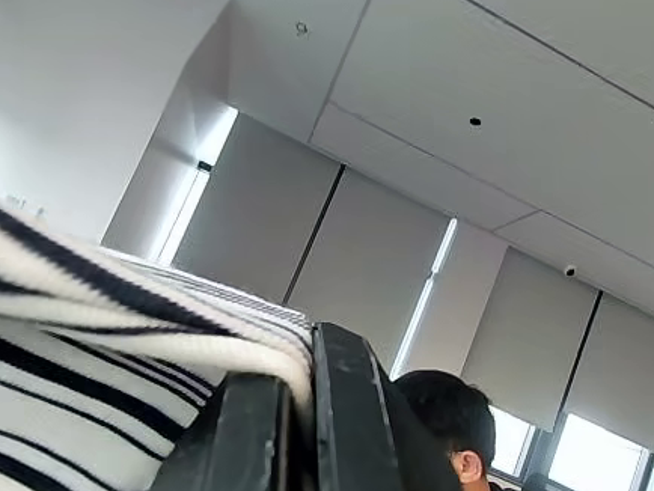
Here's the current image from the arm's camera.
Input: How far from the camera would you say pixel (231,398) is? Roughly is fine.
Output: 6 centimeters
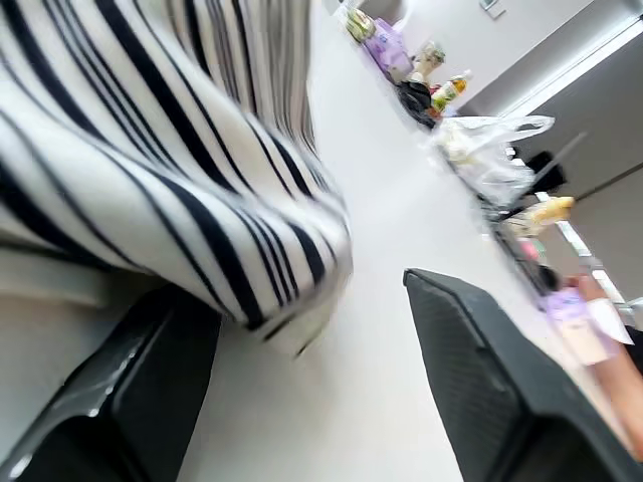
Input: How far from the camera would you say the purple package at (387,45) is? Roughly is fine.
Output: 75 centimeters
